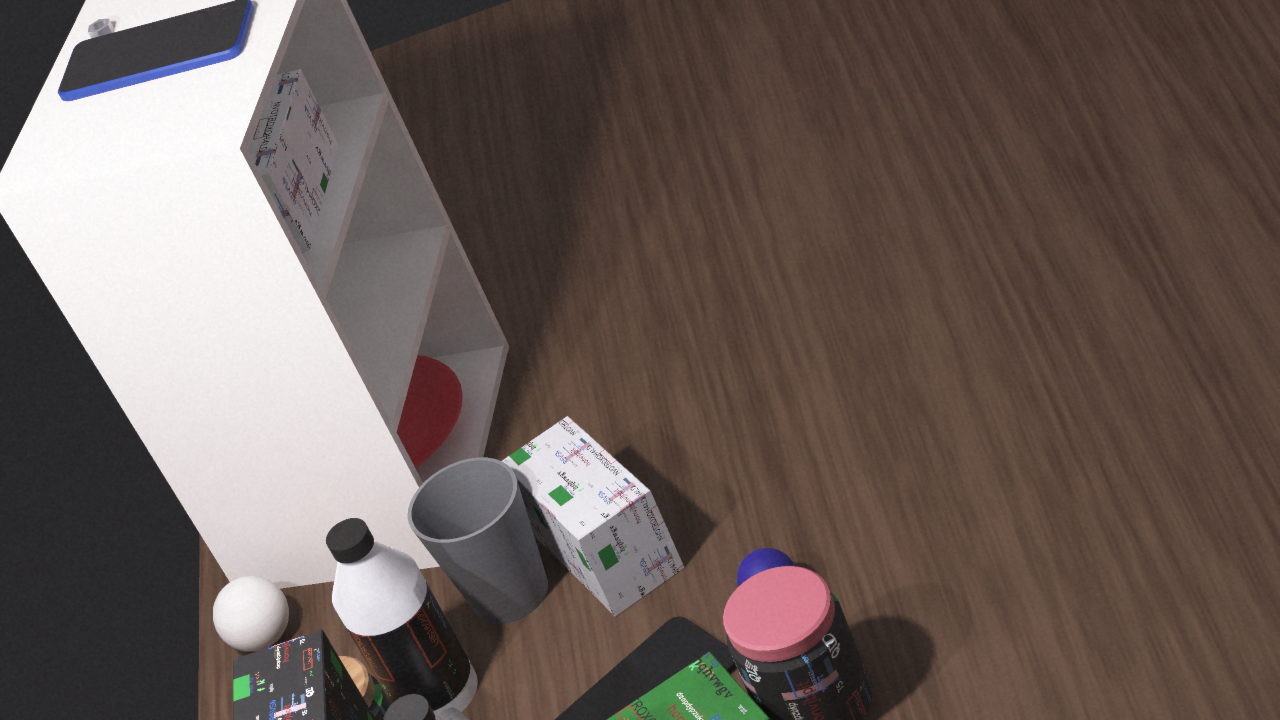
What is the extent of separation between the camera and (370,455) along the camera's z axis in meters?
1.779

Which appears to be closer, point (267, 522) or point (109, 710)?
point (267, 522)

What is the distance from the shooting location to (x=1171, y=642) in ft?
5.174

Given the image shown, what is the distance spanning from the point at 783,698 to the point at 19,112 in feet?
9.299

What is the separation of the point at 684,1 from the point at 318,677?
113.4 cm

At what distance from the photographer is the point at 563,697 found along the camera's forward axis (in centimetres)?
171.1

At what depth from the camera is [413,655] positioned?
1.686m

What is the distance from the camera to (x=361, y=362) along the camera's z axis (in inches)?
72.21

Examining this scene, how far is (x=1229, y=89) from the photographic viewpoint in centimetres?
197.7

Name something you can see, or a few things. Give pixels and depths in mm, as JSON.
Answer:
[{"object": "ball", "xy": [250, 613], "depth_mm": 1809}, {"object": "phone", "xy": [156, 50], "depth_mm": 1714}]

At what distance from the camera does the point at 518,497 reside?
1735 millimetres

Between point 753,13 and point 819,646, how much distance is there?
0.890 m

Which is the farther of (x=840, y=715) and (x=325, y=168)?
(x=325, y=168)

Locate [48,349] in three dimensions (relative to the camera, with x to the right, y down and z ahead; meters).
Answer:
(-0.856, -0.015, 3.534)

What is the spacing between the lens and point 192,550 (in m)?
3.092

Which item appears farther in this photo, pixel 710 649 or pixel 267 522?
pixel 267 522

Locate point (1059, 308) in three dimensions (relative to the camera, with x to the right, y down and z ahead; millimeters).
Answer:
(318, -39, 1847)

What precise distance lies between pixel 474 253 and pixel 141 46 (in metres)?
0.481
